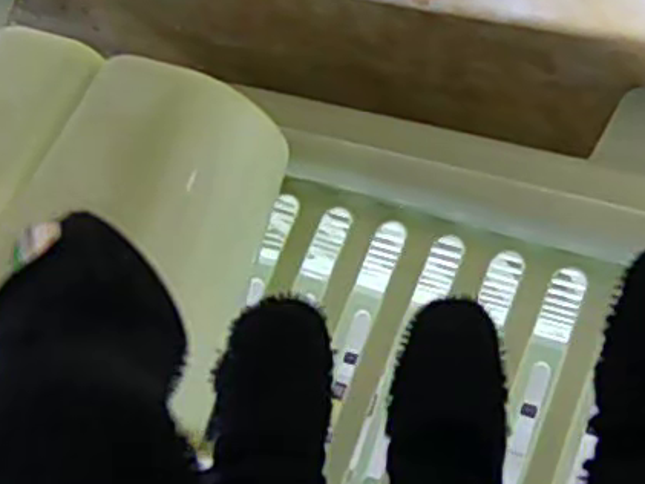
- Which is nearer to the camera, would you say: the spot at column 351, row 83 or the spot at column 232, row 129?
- The spot at column 232, row 129.
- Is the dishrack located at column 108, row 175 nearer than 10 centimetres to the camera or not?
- No.
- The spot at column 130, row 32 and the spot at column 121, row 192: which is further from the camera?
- The spot at column 130, row 32.
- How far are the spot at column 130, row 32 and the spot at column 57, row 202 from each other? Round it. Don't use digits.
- Eighteen centimetres.
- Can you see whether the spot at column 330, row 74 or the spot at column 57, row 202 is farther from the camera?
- The spot at column 330, row 74.
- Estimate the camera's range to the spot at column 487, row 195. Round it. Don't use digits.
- Twenty-six centimetres.
